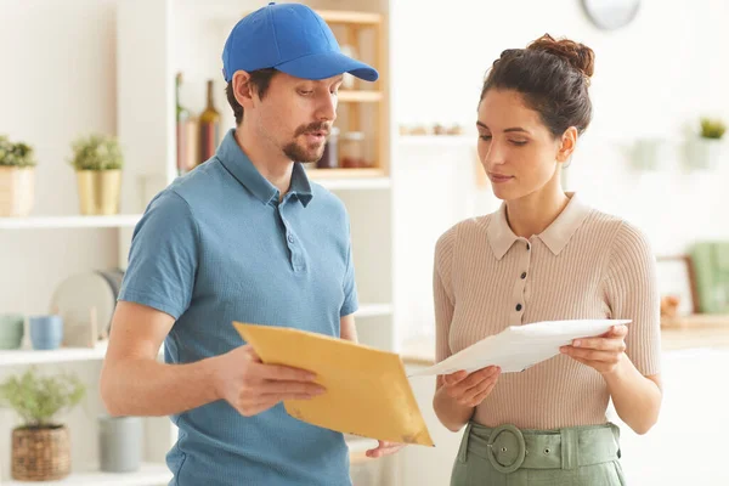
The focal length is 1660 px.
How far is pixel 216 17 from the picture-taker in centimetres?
604

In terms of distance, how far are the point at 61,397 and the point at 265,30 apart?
2.75 meters

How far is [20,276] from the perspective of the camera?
5545 mm

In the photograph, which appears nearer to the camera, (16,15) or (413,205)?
(16,15)

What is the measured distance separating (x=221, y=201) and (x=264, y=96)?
0.21 m

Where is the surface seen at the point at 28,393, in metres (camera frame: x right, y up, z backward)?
(-1.06, -0.47, -5.23)

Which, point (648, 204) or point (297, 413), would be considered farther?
point (648, 204)

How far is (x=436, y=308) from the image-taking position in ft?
11.2

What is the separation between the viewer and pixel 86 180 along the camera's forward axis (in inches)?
208

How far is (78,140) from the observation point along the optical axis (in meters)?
5.39

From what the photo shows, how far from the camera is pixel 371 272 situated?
6087 millimetres

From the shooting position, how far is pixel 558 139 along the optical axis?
321cm

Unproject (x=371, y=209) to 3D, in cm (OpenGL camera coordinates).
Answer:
(2, 12, -609)

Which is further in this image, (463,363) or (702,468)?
(702,468)

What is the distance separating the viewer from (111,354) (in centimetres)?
258

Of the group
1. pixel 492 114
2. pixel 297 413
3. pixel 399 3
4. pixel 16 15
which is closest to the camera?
pixel 297 413

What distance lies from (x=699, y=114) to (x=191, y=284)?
5.49m

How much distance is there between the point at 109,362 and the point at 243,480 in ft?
1.05

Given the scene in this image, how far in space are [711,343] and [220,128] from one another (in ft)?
6.89

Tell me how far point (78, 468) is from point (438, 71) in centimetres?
217

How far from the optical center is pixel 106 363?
102 inches

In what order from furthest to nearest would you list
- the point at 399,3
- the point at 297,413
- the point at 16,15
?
1. the point at 399,3
2. the point at 16,15
3. the point at 297,413

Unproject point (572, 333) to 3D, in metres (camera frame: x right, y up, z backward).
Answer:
(0.33, -0.14, -2.63)
